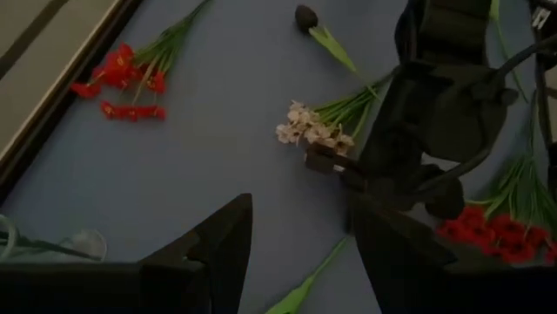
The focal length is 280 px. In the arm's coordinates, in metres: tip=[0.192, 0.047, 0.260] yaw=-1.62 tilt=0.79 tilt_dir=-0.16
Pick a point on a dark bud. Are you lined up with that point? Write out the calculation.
Dark bud: pixel (305, 17)
Going straight down, the gripper lands at: (266, 264)
Offset right in the picture ≈ 0.057 m
Offset up in the picture ≈ 0.387 m
Picture right, in the arm's axes = (cos(yaw), sin(yaw)) = (cos(-1.62), sin(-1.62)) = (-0.049, -0.999)
Picture up, in the arm's axes = (-sin(yaw), cos(yaw)) = (0.999, -0.049)
Move = offset right · picture right + offset up · picture up = 0.057 · (-0.049, -0.999) + 0.387 · (0.999, -0.049) = (0.384, -0.076) m
New position = tip + move = (0.192, 0.047) + (0.384, -0.076) = (0.576, -0.029) m
Distance to move = √(0.384² + (-0.076)²) = 0.391 m
Lined up (within 0.02 m)? 0.391 ≥ 0.02, so no
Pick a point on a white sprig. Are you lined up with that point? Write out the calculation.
White sprig: pixel (309, 130)
Going straight down, the gripper lands at: (266, 264)
Offset right in the picture ≈ 0.053 m
Offset up in the picture ≈ 0.166 m
Picture right, in the arm's axes = (cos(yaw), sin(yaw)) = (cos(-1.62), sin(-1.62)) = (-0.049, -0.999)
Picture up, in the arm's axes = (-sin(yaw), cos(yaw)) = (0.999, -0.049)
Move = offset right · picture right + offset up · picture up = 0.053 · (-0.049, -0.999) + 0.166 · (0.999, -0.049) = (0.163, -0.061) m
New position = tip + move = (0.192, 0.047) + (0.163, -0.061) = (0.355, -0.014) m
Distance to move = √(0.163² + (-0.061)²) = 0.174 m
Lined up (within 0.02 m)? 0.174 ≥ 0.02, so no
